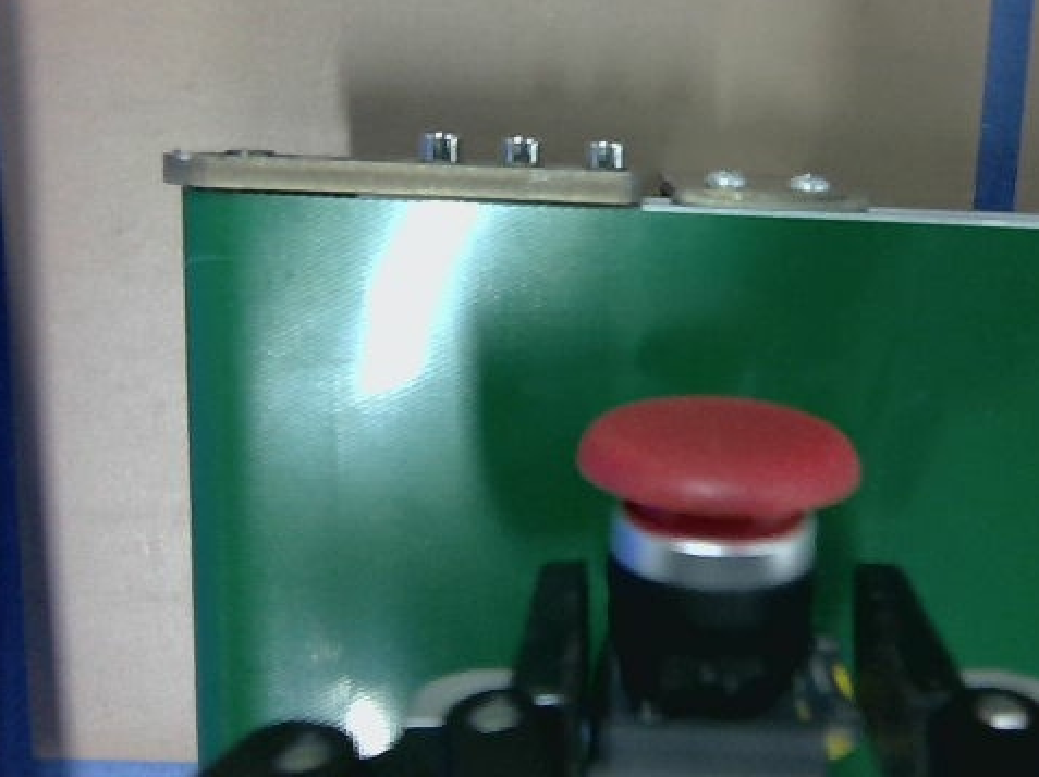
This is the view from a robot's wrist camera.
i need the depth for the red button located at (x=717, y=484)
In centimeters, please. 13.8 cm.
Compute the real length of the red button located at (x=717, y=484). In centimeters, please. 4.1 cm.
